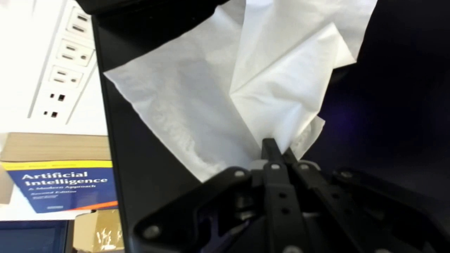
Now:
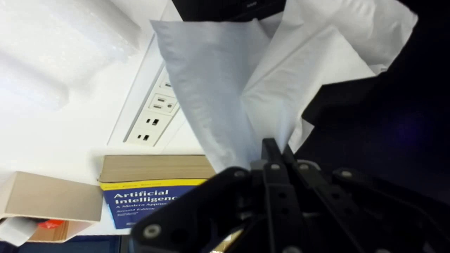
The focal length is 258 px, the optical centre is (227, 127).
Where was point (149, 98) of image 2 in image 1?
[47, 70]
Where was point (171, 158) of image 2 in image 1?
[88, 138]
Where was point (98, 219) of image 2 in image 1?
[7, 202]
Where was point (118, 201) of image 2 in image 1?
[29, 183]
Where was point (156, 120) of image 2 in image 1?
[62, 95]
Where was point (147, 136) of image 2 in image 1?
[55, 113]
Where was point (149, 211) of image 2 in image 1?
[71, 193]
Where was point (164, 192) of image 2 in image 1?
[82, 174]
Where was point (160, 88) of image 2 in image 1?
[58, 59]
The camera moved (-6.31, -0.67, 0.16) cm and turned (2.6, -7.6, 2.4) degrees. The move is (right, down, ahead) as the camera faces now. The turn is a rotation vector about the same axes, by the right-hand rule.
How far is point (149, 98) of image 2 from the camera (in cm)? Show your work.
In image 1: (47, 70)
Lens distortion: small
With the camera's turn undone = (47, 70) rotated by (-2.6, 7.6, -2.4) degrees = (93, 92)
Disparity in x = 93 − 149 = -56 px
Pixels from centre = 93 − 227 = -134 px
Depth = (focal length × move right − pixels from centre × move ahead) / disparity = (258 × (-6.31) − (-134) × 0.16) / (-56) = (-1627.98 − (-21.44)) / (-56) = -1606.54 / (-56) = 28.7 cm
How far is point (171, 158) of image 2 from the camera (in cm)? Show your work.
In image 1: (88, 138)
Lens distortion: small
With the camera's turn undone = (88, 138) rotated by (-2.6, 7.6, -2.4) degrees = (130, 154)
Disparity in x = 130 − 171 = -41 px
Pixels from centre = 130 − 227 = -97 px
Depth = (focal length × move right − pixels from centre × move ahead) / disparity = (258 × (-6.31) − (-97) × 0.16) / (-41) = (-1627.98 − (-15.52)) / (-41) = -1612.46 / (-41) = 39.3 cm
